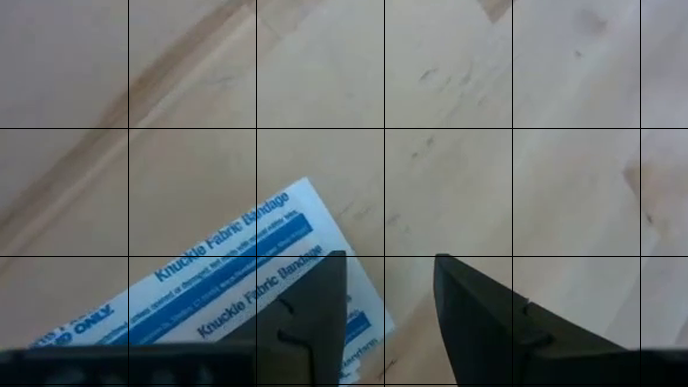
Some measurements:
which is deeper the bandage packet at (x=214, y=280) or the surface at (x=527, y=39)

the surface at (x=527, y=39)

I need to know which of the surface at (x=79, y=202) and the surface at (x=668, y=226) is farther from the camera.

the surface at (x=668, y=226)

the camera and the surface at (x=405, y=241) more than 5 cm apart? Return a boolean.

true

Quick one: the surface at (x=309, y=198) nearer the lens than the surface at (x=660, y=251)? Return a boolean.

true

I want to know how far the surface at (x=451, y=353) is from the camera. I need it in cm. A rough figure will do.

9 cm

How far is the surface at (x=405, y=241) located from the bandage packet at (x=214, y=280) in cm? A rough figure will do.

6 cm

